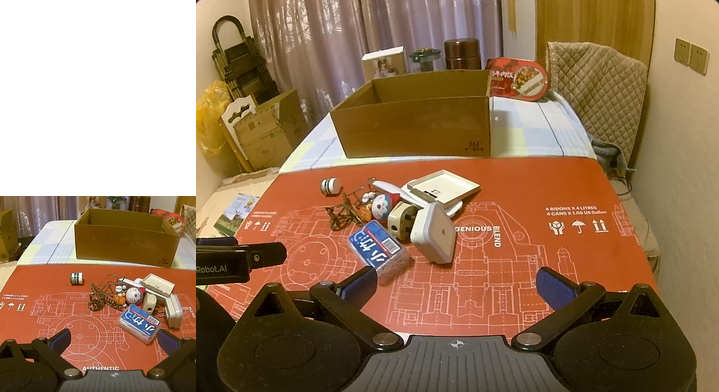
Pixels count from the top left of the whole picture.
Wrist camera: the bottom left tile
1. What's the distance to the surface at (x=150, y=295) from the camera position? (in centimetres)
32.8 cm.
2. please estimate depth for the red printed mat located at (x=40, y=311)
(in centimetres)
34.3 cm.
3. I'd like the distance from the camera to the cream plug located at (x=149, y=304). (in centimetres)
30.8 cm.
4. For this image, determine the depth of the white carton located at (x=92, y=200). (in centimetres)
58.5 cm.
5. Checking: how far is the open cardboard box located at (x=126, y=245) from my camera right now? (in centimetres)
43.4 cm.
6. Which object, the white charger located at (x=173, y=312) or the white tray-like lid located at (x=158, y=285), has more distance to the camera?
The white tray-like lid.
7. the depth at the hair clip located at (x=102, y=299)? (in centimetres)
36.7 cm.
